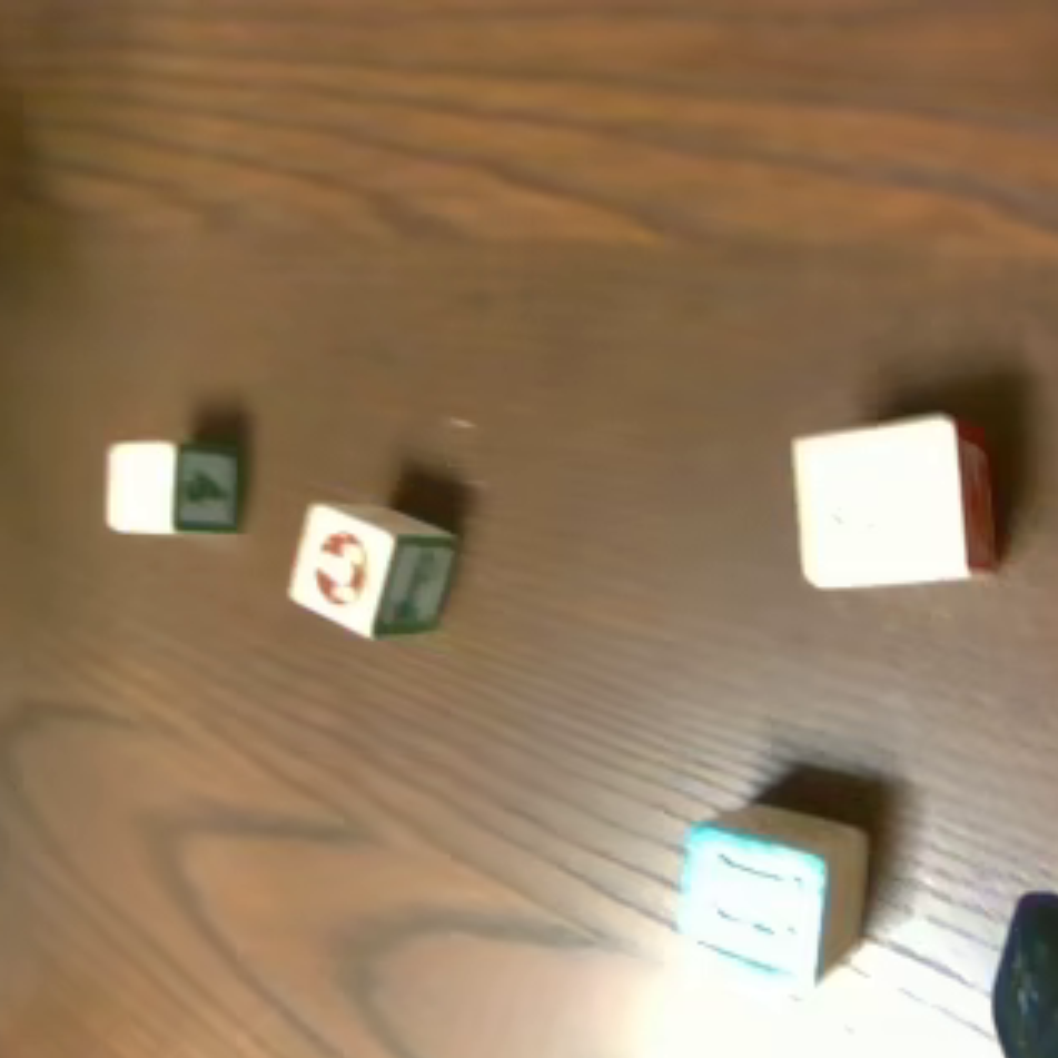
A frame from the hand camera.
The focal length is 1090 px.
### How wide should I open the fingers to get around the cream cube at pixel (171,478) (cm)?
2.7

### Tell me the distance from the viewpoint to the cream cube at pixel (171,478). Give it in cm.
34.0

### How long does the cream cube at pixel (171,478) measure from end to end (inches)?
1.7

